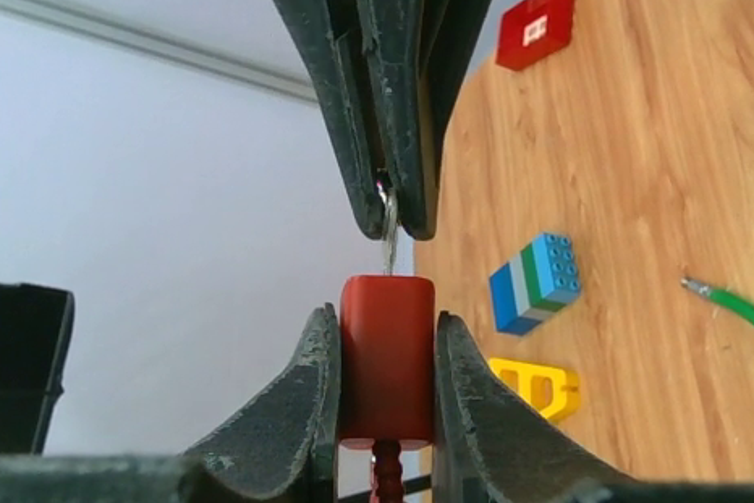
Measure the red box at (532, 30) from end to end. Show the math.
Physical size ≈ 10.6 cm
Opposite edges: (497, 55), (573, 3)
Apparent size = √((573 − 497)² + (55 − 3)²) = 92 px
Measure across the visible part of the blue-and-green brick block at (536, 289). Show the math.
Physical size ≈ 7.0 cm
Opposite edges: (513, 257), (554, 313)
Apparent size = √((554 − 513)² + (313 − 257)²) = 69 px
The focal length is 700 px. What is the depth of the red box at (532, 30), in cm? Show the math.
Depth = focal length × physical size / apparent size = 700 × 10.6 / 92 = 80.7 cm
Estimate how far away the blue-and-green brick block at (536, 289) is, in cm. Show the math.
Depth = focal length × physical size / apparent size = 700 × 7.0 / 69 = 71.0 cm
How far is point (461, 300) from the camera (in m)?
0.846
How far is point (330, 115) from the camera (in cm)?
15.2
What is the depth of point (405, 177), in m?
0.154
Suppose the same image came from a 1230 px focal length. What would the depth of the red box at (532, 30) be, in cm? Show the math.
Depth = focal length × physical size / apparent size = 1230 × 10.6 / 92 = 141.7 cm
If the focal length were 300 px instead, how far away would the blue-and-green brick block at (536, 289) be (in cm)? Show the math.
Depth = focal length × physical size / apparent size = 300 × 7.0 / 69 = 30.4 cm
